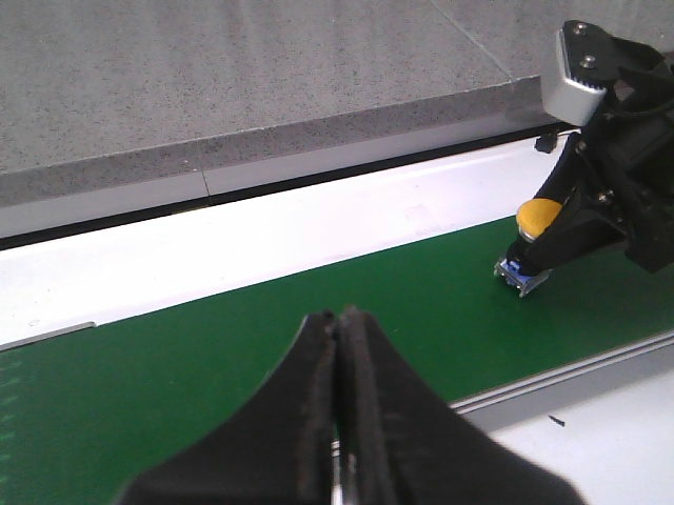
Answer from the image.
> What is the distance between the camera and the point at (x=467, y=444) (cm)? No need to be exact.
7 centimeters.
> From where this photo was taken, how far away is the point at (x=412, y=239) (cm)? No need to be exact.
56 centimeters.
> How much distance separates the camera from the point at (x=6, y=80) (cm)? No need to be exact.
65 centimeters.
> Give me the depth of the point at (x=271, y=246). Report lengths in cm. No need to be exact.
56 centimeters.
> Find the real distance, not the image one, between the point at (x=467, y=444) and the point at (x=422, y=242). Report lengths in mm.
389 millimeters.
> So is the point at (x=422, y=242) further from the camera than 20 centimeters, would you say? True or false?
True.
